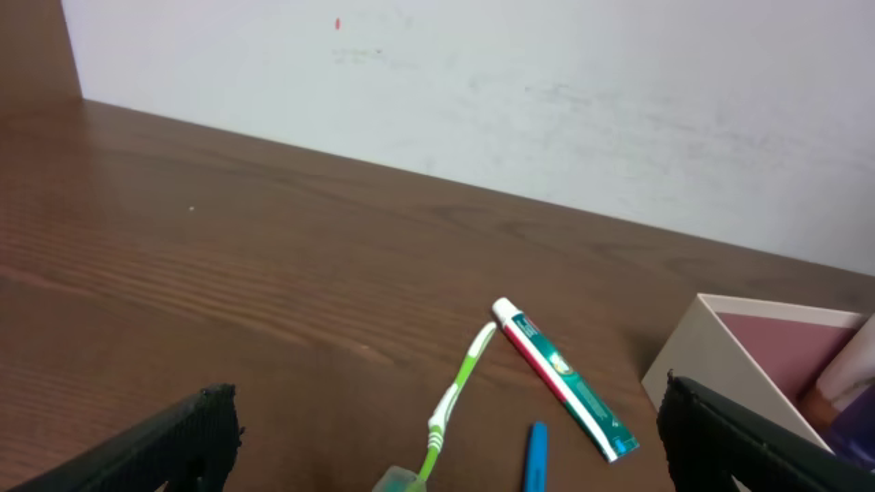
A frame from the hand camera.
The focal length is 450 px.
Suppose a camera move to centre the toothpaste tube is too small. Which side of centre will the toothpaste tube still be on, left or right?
right
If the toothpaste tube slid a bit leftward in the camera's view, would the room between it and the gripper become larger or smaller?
smaller
